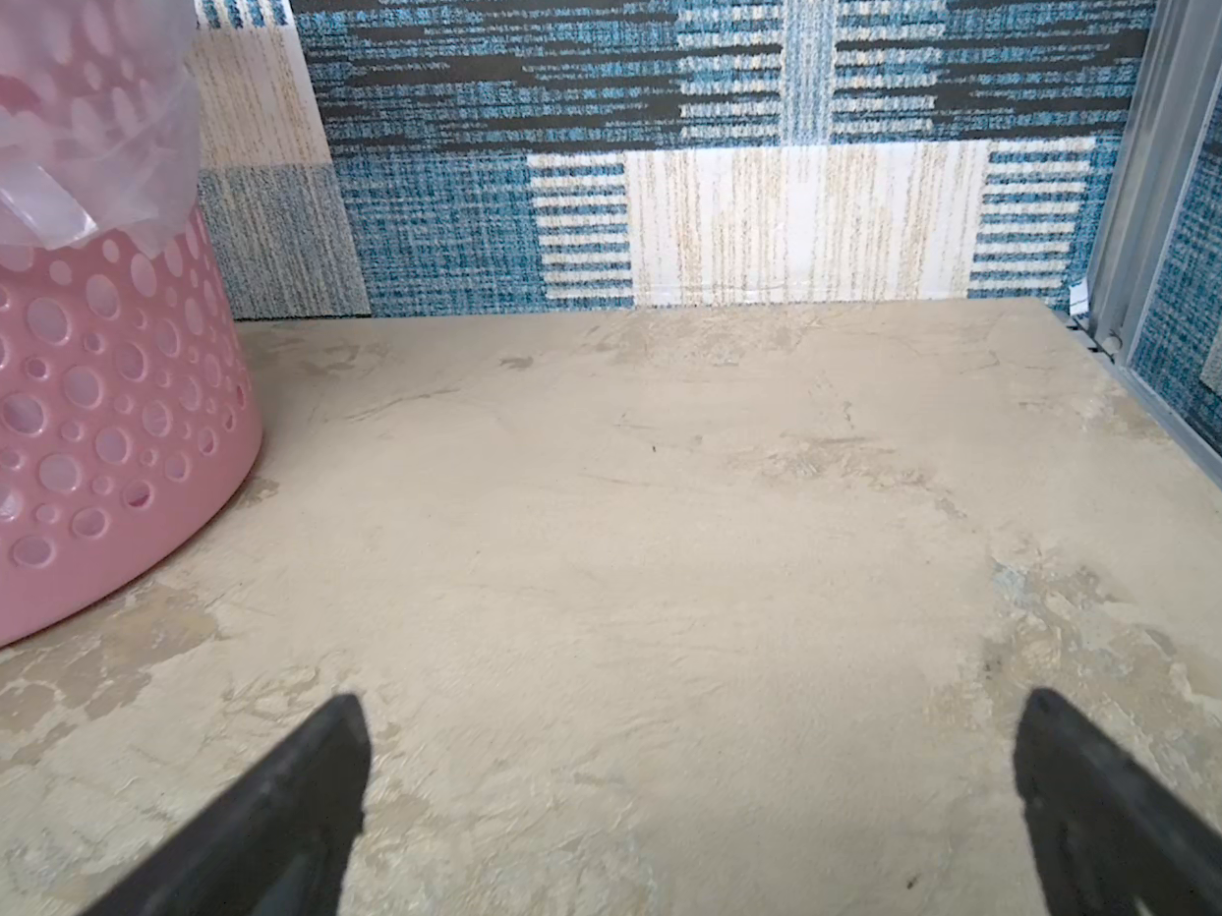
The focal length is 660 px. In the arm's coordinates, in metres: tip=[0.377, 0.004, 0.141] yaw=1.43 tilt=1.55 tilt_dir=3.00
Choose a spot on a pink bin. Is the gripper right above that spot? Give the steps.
Pink bin: pixel (10, 429)
Spot straight below the gripper: below the picture
Error right in the picture ≈ -0.242 m
Error up in the picture ≈ 0.142 m
Picture right, in the arm's axes = (cos(yaw), sin(yaw)) = (cos(1.43), sin(1.43)) = (0.140, 0.990)
Picture up, in the arm's axes = (-sin(yaw), cos(yaw)) = (-0.990, 0.140)
Move = error right · picture right + error up · picture up = -0.242 · (0.140, 0.990) + 0.142 · (-0.990, 0.140) = (-0.174, -0.220) m
New position = tip + move = (0.377, 0.004) + (-0.174, -0.220) = (0.203, -0.216) m
Distance to move = √((-0.174)² + (-0.220)²) = 0.280 m
Lined up (within 0.02 m)? 0.280 ≥ 0.02, so no
